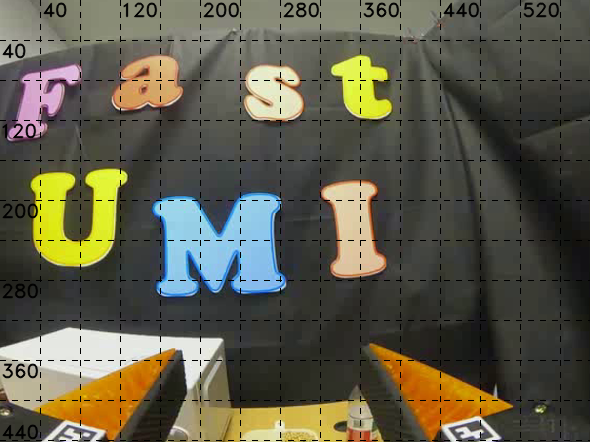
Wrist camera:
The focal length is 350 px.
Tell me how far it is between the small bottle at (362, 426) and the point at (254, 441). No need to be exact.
22 cm
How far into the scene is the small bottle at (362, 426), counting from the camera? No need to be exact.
50 cm
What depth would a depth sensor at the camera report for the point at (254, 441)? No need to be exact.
55 cm
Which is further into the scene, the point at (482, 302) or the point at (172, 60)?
the point at (172, 60)
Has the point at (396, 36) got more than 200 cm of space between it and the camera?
no
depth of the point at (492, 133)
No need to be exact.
83 cm
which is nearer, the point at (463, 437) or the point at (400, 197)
the point at (463, 437)
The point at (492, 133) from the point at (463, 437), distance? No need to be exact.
98 cm
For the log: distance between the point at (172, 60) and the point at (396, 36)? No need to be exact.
85 cm
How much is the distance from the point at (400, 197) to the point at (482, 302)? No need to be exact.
43 cm
